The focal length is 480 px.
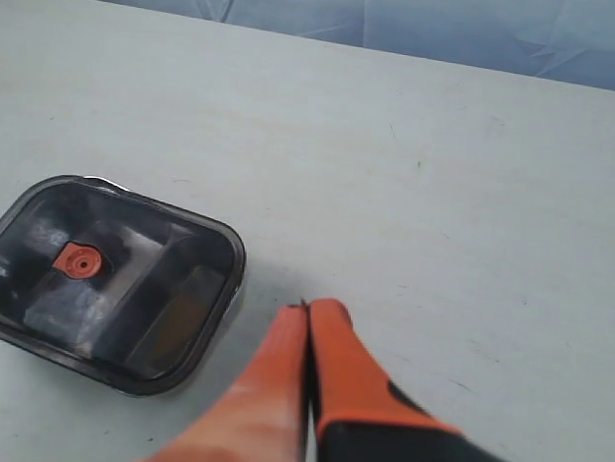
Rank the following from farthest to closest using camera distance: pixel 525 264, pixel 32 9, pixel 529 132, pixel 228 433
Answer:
pixel 32 9 → pixel 529 132 → pixel 525 264 → pixel 228 433

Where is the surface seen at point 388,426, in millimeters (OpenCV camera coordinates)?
(11, 27, 69)

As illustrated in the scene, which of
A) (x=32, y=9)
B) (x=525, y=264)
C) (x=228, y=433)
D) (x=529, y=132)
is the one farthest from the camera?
(x=32, y=9)

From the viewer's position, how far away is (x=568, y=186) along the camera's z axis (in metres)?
0.54

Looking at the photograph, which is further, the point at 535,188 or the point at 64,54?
the point at 64,54

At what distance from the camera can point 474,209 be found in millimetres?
525

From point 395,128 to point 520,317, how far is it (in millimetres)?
259

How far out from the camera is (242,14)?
767 mm

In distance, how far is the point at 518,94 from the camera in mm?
610

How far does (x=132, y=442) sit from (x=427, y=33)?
0.61m

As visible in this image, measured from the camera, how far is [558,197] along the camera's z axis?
0.53 meters

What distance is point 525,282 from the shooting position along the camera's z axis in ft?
1.57

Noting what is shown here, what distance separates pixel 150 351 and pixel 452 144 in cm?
40.0

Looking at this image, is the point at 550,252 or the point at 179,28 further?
the point at 179,28

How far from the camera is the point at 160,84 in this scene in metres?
0.64

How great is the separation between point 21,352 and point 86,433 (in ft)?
0.34

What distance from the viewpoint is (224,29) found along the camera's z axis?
2.288ft

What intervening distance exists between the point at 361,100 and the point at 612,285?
1.130 feet

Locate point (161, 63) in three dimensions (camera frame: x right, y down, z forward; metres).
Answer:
(-0.202, -0.232, 0.665)

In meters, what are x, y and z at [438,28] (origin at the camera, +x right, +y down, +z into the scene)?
(0.183, -0.282, 0.668)

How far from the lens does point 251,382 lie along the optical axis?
8.3cm

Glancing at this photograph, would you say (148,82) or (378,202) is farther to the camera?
(148,82)

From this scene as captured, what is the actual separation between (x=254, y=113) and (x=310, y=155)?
0.10m
